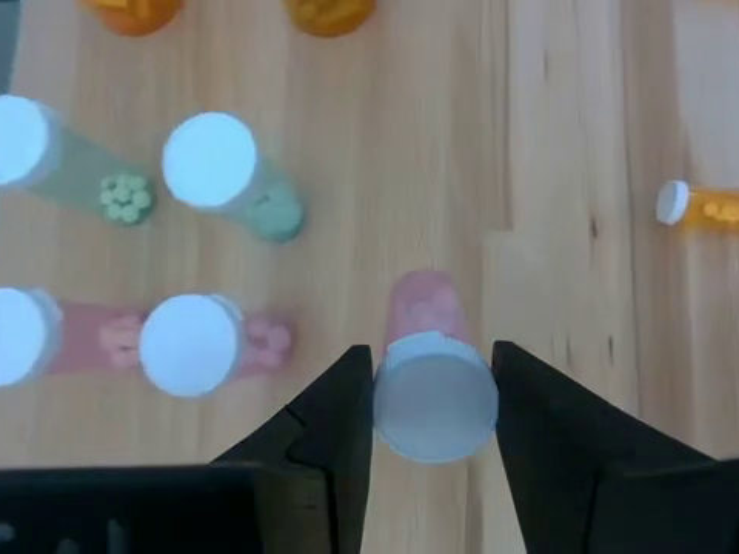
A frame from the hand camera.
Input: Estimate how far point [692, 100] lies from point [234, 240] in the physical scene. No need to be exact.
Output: 32 cm
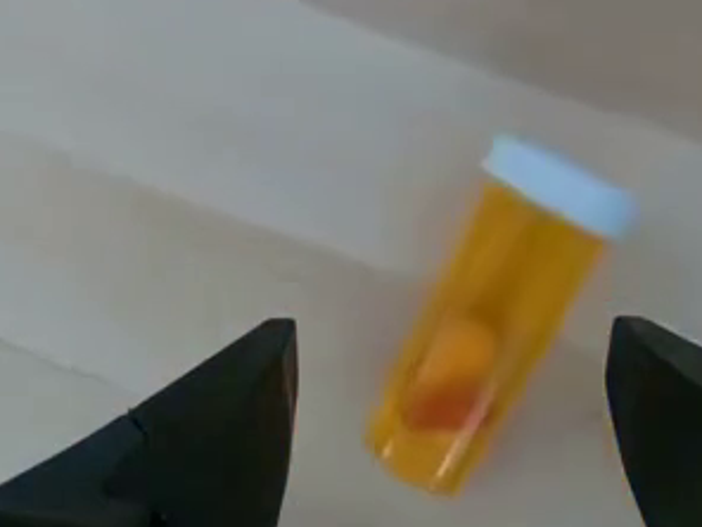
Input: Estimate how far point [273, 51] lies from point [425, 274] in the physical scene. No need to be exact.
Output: 5 cm
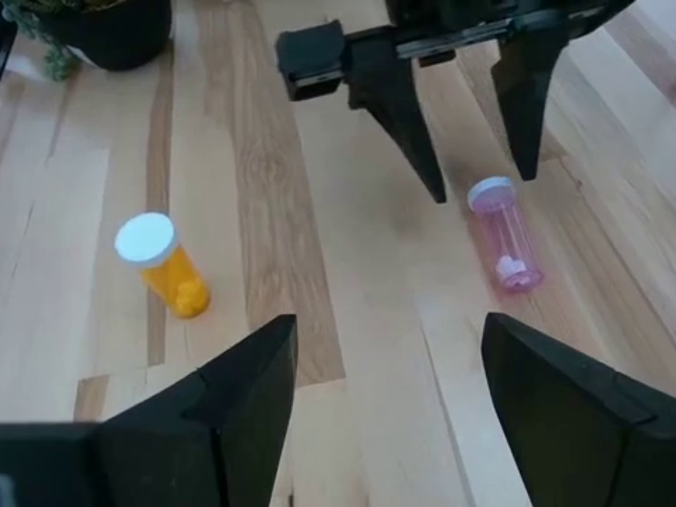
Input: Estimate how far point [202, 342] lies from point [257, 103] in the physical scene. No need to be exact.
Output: 19 cm
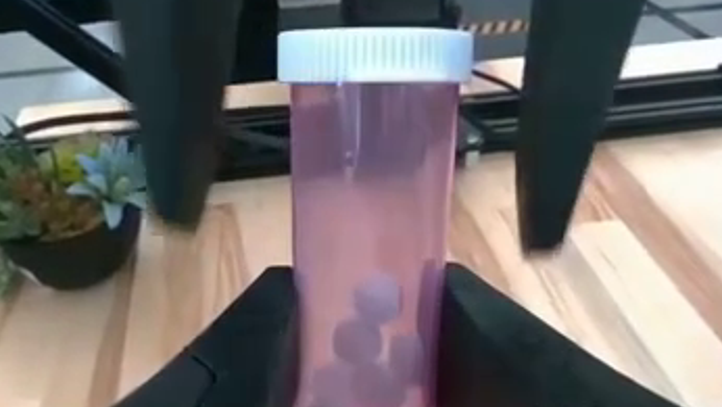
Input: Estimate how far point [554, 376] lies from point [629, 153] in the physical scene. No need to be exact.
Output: 56 cm
